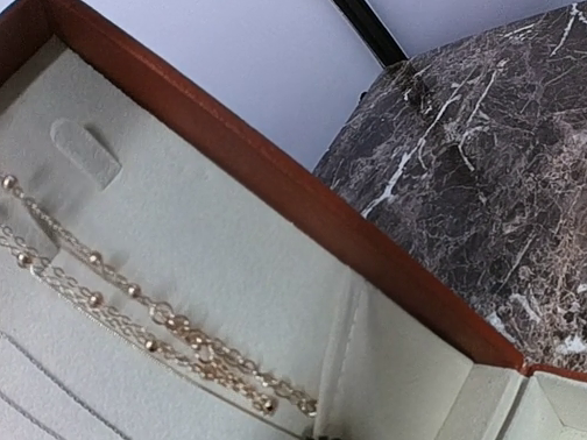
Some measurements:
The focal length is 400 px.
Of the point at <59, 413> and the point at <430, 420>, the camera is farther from the point at <430, 420>.
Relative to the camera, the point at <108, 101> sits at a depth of 9.1 centimeters.
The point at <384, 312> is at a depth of 10.8 centimeters.
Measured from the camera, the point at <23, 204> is 8.0 centimeters away.
